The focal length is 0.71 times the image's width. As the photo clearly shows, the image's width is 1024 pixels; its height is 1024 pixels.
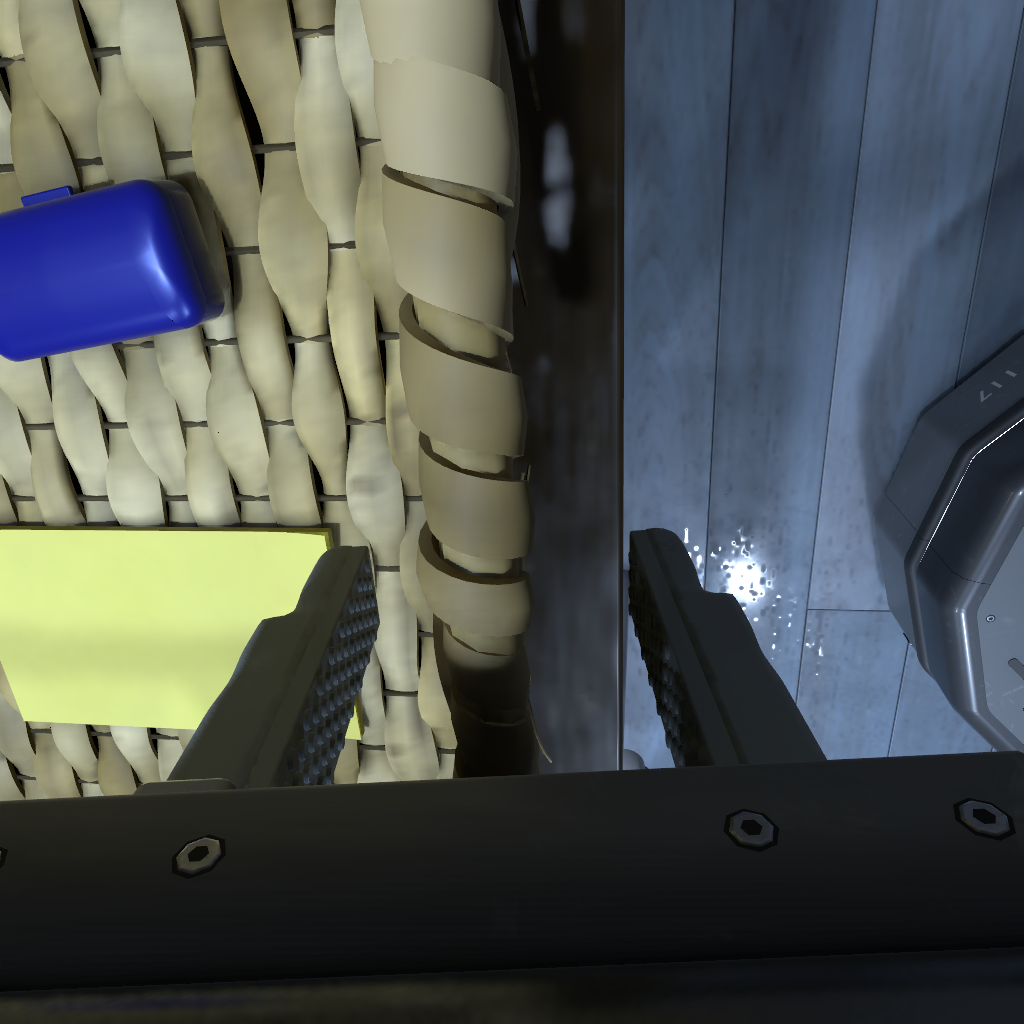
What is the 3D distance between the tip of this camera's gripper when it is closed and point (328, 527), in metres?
0.081

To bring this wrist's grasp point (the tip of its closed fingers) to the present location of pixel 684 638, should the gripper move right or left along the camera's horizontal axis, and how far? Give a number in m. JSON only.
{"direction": "right", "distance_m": 0.030}

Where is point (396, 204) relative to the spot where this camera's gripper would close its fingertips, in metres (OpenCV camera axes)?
(-0.008, -0.042, -0.096)

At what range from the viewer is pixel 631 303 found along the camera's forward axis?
903 mm

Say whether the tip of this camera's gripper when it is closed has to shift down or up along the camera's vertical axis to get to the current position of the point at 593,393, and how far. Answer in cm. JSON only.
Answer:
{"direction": "up", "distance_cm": 4.7}

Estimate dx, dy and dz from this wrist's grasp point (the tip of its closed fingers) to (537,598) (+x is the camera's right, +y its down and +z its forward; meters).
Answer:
(0.010, 0.013, 0.068)

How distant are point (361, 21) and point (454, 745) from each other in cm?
21.0

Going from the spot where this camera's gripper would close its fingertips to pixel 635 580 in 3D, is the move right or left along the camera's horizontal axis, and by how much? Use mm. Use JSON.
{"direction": "right", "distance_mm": 27}

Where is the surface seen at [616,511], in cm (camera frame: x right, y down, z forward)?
(3.1, 0.0, 21.6)

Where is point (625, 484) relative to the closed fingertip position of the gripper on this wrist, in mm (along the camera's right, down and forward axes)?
(156, -52, 834)

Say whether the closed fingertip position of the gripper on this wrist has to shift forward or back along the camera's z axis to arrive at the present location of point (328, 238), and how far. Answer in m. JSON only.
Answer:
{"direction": "forward", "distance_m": 0.027}

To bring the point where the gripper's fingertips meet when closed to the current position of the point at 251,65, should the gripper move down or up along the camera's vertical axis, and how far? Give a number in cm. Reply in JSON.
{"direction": "up", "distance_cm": 12.0}

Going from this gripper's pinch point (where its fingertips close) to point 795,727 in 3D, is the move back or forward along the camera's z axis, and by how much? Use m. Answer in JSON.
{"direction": "back", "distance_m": 0.066}

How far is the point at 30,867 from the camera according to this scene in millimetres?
68

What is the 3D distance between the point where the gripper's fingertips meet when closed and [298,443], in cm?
8.6

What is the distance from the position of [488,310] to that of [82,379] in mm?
192

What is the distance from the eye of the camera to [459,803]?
7.2cm

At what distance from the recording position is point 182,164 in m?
0.189

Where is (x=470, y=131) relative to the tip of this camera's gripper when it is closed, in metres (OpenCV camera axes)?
(-0.001, -0.047, -0.100)
